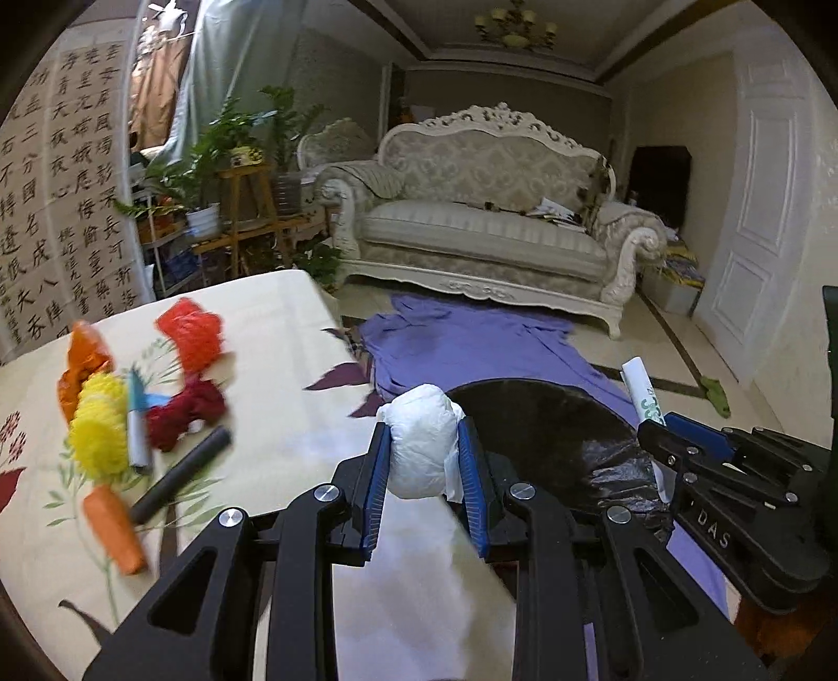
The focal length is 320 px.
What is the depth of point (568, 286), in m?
1.48
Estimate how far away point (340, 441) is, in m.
0.19
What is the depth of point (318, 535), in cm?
6.1
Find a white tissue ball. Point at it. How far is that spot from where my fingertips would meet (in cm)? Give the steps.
Where the fingertips would meet: at (422, 436), depth ≈ 13.1 cm
White tissue ball: at (420, 417), depth ≈ 11.5 cm
Ahead = object depth - fingertip depth = 11.5 - 13.1 = -1.6 cm
Right of the fingertips ≈ -0.1 cm
Down from the fingertips ≈ -1.1 cm
Straight-line distance = sqrt(ahead^2 + right^2 + down^2) = sqrt((-1.6)^2 + (-0.1)^2 + (-1.1)^2) = 1.9 cm
